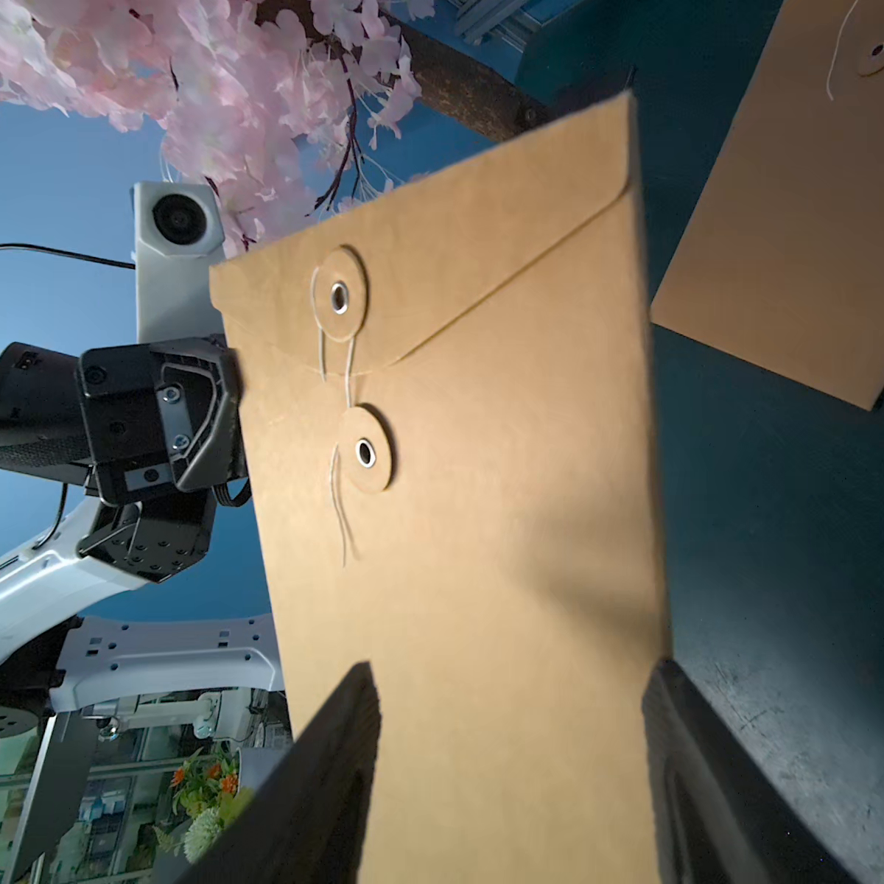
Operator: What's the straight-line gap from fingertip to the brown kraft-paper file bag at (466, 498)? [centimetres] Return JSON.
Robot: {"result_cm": 4.3}
